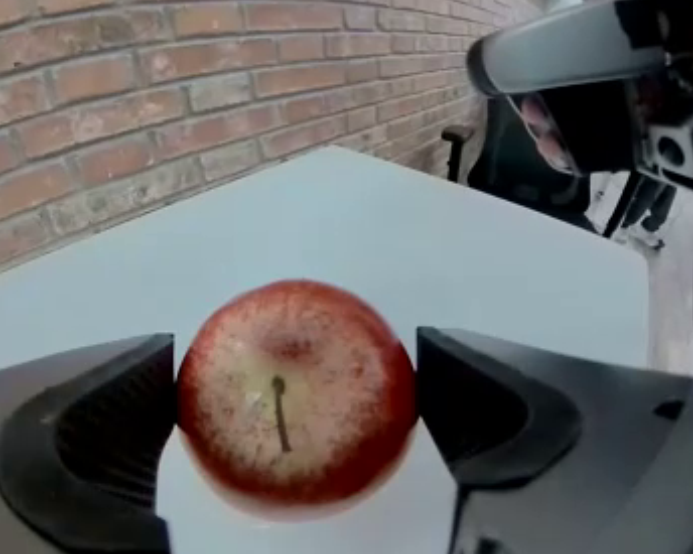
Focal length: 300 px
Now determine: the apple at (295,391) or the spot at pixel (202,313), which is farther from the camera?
the spot at pixel (202,313)
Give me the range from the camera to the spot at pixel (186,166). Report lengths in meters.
0.396 m
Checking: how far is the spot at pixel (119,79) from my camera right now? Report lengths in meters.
0.261 m
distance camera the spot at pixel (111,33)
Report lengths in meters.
0.220 m
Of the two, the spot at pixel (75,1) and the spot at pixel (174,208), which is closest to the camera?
the spot at pixel (75,1)
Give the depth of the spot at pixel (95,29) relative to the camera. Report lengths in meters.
0.204 m
